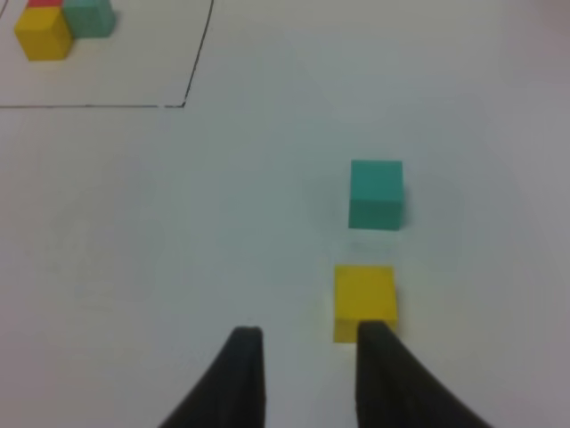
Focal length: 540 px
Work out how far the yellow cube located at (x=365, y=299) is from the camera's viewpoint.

36.1 cm.

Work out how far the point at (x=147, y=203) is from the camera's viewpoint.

45.9 cm.

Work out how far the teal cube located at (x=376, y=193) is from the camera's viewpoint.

40.9 cm.

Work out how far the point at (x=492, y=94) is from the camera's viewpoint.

52.7 cm.

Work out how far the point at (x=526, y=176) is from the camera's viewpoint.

46.1 cm.

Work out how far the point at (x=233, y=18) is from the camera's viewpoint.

62.4 cm.

